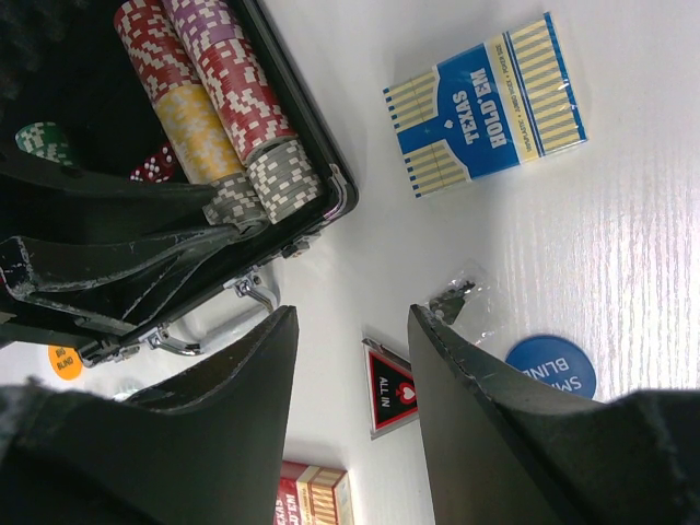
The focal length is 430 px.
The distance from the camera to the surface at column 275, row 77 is 25.4 cm.
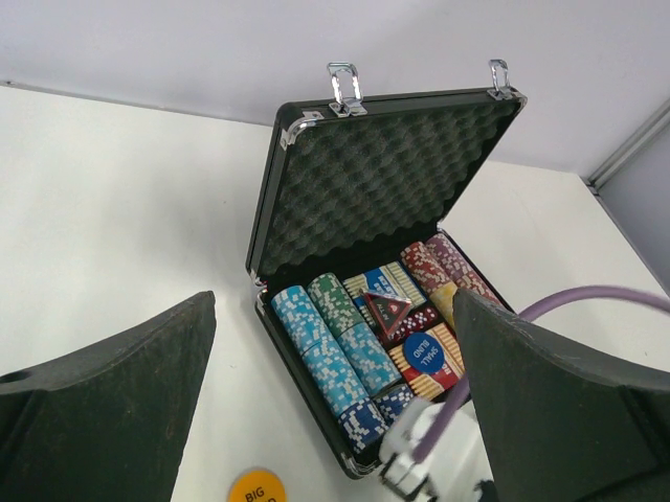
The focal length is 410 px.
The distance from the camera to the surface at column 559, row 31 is 63.8 cm.
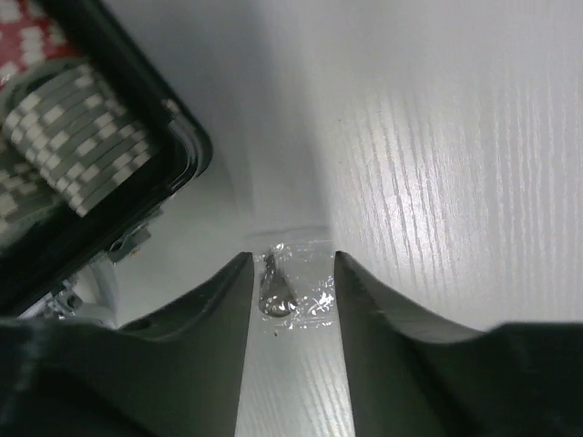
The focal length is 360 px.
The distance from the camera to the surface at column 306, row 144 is 15.6 cm.
